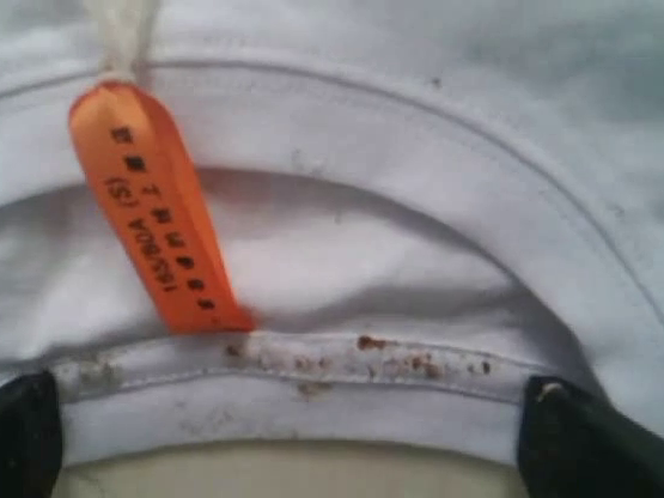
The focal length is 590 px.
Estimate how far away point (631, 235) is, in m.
0.11
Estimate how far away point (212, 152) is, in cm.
10.2
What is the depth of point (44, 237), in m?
0.11
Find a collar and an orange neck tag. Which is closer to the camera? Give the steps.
Collar: at (385, 408), depth ≈ 12.0 cm
Orange neck tag: at (159, 229), depth ≈ 9.3 cm
Depths: 9.3 < 12.0
Closer: orange neck tag
